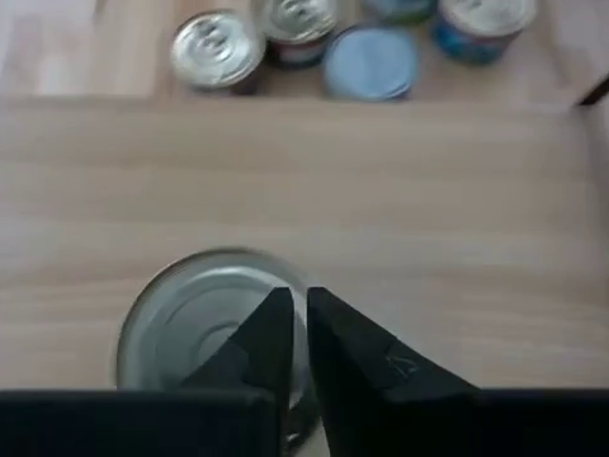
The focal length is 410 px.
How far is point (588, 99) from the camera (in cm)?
21.7
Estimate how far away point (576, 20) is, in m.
0.415
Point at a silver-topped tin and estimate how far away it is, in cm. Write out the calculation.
Pixel: (300, 20)
Edges: (264, 34), (330, 34)
Span in the image = 330 - 264 = 66 px
Real span ≈ 6.1 cm
Depth = focal length * real span / span in the image = 410 * 6.1 / 66 = 37.9 cm
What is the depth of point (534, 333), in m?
0.187
